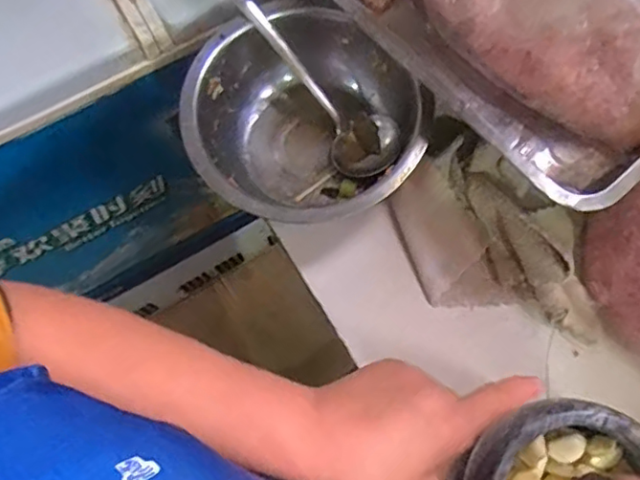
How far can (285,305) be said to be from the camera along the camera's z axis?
1.491 meters

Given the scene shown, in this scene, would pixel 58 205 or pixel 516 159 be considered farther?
pixel 58 205

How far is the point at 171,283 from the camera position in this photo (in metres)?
1.269

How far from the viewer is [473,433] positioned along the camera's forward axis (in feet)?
1.158

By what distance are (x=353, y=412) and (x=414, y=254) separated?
0.237m

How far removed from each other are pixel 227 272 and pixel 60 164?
767 millimetres

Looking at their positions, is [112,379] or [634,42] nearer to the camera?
[112,379]

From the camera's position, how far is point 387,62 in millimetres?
584

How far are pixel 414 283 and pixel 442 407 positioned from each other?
0.213 meters

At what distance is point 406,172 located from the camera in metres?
0.503

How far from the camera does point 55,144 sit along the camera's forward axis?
65.6 cm

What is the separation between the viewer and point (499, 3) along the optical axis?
0.465 metres

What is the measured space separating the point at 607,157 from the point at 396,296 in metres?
0.221

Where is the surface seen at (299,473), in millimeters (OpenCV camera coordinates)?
(-11, 133, 342)

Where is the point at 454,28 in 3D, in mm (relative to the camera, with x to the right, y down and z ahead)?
(114, -179, 494)

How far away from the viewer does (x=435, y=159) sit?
0.572 meters

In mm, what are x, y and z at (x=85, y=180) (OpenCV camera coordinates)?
(-291, -75, 750)

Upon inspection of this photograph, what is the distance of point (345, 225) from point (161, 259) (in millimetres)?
638

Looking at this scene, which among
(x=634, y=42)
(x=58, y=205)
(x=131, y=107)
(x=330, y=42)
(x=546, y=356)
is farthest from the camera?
(x=58, y=205)

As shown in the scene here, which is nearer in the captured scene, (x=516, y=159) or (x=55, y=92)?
(x=516, y=159)

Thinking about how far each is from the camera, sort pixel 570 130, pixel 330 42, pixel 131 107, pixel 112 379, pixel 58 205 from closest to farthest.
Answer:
pixel 112 379
pixel 570 130
pixel 330 42
pixel 131 107
pixel 58 205

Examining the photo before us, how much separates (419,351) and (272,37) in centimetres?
33.3

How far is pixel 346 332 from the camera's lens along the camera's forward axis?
0.556m
